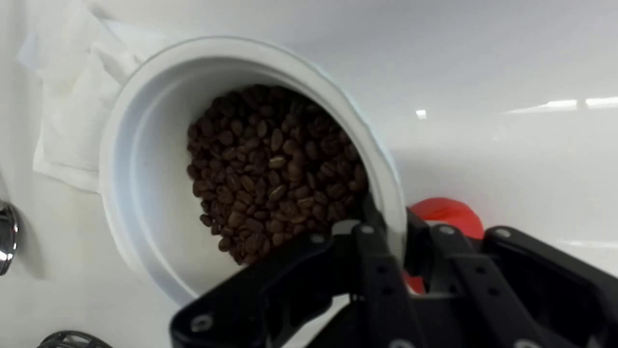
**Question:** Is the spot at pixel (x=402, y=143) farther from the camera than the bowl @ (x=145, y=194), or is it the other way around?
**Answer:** the spot at pixel (x=402, y=143)

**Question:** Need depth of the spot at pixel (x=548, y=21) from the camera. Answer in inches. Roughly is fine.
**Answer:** Estimated at 8in.

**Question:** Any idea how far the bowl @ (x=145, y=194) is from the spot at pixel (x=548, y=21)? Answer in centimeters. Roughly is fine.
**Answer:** Approximately 24cm.

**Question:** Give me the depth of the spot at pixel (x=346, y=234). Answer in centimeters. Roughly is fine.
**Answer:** Approximately 13cm.

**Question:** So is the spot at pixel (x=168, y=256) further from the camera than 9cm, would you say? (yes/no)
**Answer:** Yes

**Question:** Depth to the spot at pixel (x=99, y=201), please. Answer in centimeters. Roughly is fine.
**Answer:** It's 34cm away.

